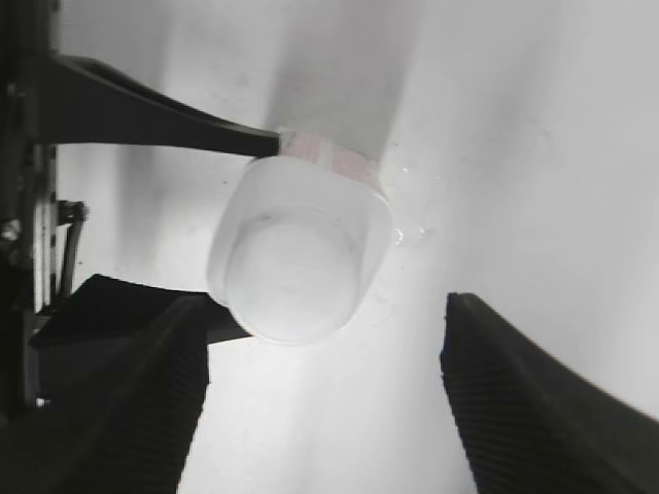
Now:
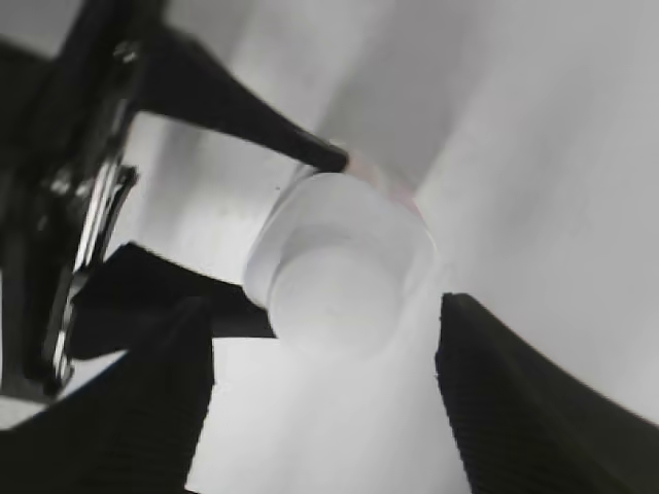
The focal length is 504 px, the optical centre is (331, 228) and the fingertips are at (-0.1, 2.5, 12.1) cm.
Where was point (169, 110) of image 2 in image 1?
[83, 138]
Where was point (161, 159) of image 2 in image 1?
[119, 184]
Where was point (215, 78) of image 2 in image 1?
[118, 94]
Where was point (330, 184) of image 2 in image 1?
[269, 169]
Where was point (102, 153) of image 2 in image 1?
[23, 195]
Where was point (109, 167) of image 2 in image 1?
[43, 206]
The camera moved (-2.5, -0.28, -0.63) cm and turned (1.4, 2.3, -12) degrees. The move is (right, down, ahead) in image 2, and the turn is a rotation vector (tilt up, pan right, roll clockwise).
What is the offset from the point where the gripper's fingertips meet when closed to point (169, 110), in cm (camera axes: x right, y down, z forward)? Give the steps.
Same point in image 1: (83, 138)
Lens distortion: small
Without the rotation = (83, 138) rotated by (-1.4, -2.3, 12) degrees = (82, 97)
Shift in x = 82 − 169 = -87 px
Pixels from centre = 82 − 331 = -249 px
Depth = (focal length × move right − pixels from centre × move ahead) ÷ shift = (504 × (-2.5) − (-249) × (-0.63)) ÷ (-87) = (-1260 − 156.87) ÷ (-87) = -1416.87 ÷ (-87) = 16.3 cm
Right of the camera = (x − centre x) × depth ÷ focal length = (169 − 331) × 16.3 ÷ 504 = -5.2 cm
Down from the camera = (y − centre y) × depth ÷ focal length = (110 − 228) × 16.3 ÷ 504 = -3.8 cm
Offset = (right, down, depth) − fingertips = (-5.2, -3.8, 16.3) − (-0.1, 2.5, 12.1) = (-5.1, -6.3, 4.2) cm
Between the fingers? no
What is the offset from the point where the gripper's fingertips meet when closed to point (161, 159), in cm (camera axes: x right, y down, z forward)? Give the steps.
Same point in image 1: (119, 184)
Lens distortion: small
Without the rotation = (119, 184) rotated by (-1.4, -2.3, 12) degrees = (108, 150)
Shift in x = 108 − 161 = -53 px
Pixels from centre = 108 − 331 = -223 px
Depth = (focal length × move right − pixels from centre × move ahead) ÷ shift = (504 × (-2.5) − (-223) × (-0.63)) ÷ (-53) = (-1260 − 140.49) ÷ (-53) = -1400.49 ÷ (-53) = 26.4 cm
Right of the camera = (x − centre x) × depth ÷ focal length = (161 − 331) × 26.4 ÷ 504 = -8.9 cm
Down from the camera = (y − centre y) × depth ÷ focal length = (159 − 228) × 26.4 ÷ 504 = -3.6 cm
Offset = (right, down, depth) − fingertips = (-8.9, -3.6, 26.4) − (-0.1, 2.5, 12.1) = (-8.8, -6.1, 14.3) cm
Between the fingers? no
